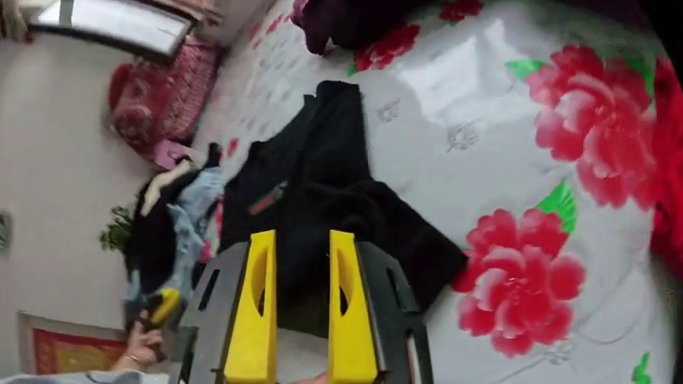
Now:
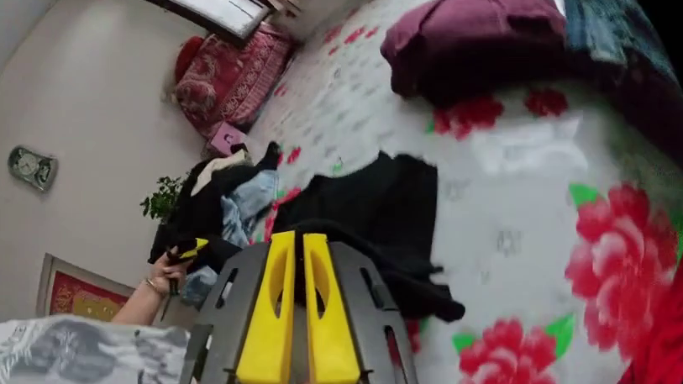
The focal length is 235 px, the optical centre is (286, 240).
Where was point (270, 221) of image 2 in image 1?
[219, 215]
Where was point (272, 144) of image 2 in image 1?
[212, 145]
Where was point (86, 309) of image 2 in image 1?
[69, 360]
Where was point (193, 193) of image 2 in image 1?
[145, 213]
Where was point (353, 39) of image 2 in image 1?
[273, 28]
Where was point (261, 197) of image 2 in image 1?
[207, 194]
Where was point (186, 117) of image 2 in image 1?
[128, 144]
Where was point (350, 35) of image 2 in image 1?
[270, 26]
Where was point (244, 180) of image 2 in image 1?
[188, 183]
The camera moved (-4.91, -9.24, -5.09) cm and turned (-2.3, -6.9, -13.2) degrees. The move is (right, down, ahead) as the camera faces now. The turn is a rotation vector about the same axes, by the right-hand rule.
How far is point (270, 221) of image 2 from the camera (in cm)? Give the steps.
In image 1: (219, 215)
Lens distortion: small
Corrected for the turn = (219, 215) rotated by (2.3, 6.9, 13.2) degrees = (256, 195)
Shift in y = 195 − 221 = -26 px
Pixels from centre = 195 − 240 = -45 px
Depth = (focal length × move down − pixels from centre × move ahead) / shift = (235 × (-9.24) − (-45) × (-5.09)) / (-26) = (-2171.4 − 229.05) / (-26) = -2400.45 / (-26) = 92.3 cm
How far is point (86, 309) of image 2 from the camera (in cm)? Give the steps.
In image 1: (69, 360)
Lens distortion: too large to triangulate
Depth ≈ 218.7 cm
